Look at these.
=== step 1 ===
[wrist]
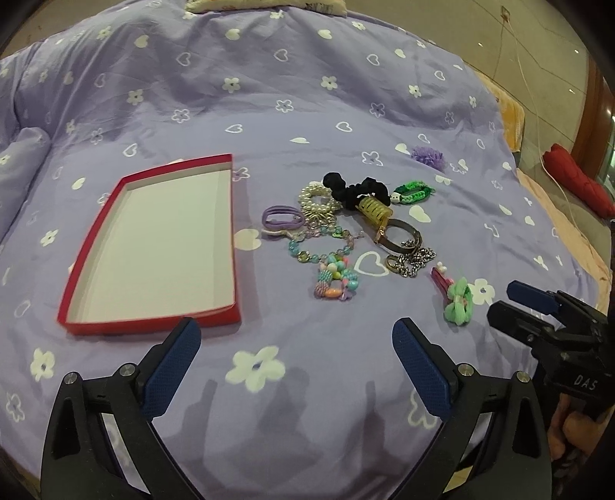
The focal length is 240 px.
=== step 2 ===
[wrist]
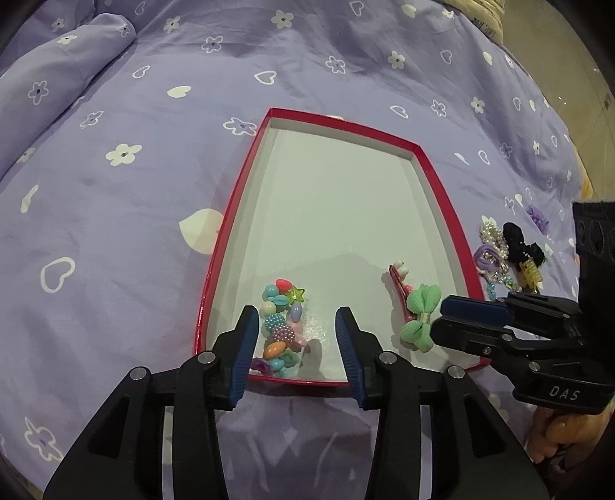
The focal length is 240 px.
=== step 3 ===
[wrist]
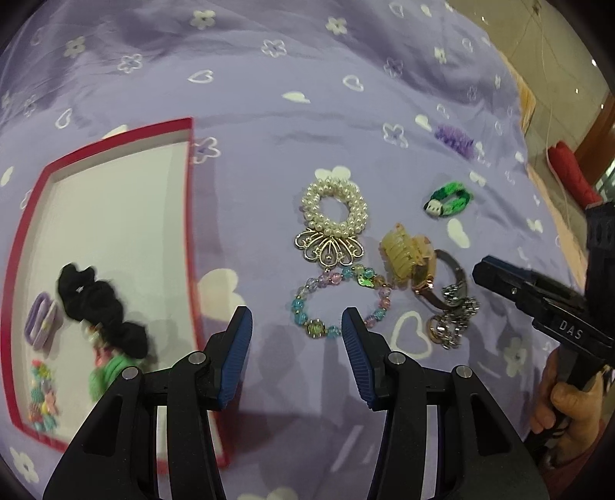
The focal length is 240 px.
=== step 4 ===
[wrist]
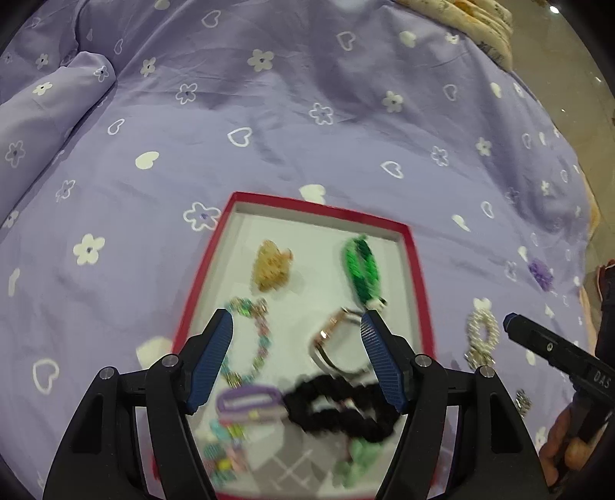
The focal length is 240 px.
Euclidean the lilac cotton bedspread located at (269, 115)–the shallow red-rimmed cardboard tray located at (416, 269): 30.3 cm
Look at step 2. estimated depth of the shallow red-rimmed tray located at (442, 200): 23.0 cm
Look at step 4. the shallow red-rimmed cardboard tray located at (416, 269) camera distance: 23.4 cm
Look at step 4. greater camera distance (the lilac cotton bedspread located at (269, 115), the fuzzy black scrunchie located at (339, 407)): The lilac cotton bedspread
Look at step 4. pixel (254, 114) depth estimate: 32.2 cm
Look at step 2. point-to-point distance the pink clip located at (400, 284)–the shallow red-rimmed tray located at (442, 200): 13.5 cm
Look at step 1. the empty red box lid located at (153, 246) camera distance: 25.5 cm
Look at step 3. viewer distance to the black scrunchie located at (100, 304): 11.2 cm
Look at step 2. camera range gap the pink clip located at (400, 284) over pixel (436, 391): 11.1 cm
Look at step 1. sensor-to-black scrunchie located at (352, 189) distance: 28.1 cm
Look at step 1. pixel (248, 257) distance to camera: 24.6 cm
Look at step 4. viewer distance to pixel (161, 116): 30.6 cm
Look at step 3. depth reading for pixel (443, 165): 27.0 cm
